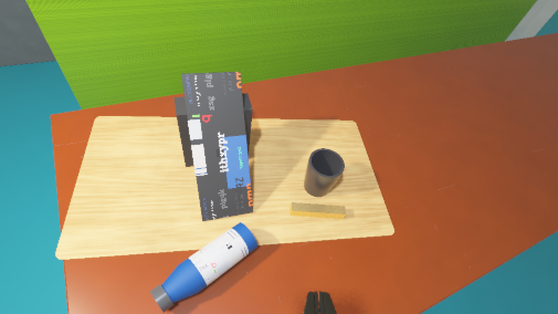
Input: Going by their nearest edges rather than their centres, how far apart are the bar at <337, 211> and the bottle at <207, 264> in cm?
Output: 7.8 cm
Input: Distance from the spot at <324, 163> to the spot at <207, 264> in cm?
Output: 24.1 cm
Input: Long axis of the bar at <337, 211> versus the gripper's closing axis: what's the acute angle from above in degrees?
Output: 3 deg
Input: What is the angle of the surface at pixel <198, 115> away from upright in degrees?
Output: 41 deg
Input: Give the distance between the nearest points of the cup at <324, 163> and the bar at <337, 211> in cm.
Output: 2.1 cm
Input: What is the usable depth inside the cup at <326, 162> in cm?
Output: 6.4 cm
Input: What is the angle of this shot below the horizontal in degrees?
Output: 51 deg
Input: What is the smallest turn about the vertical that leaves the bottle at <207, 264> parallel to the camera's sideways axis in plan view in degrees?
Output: 41 deg
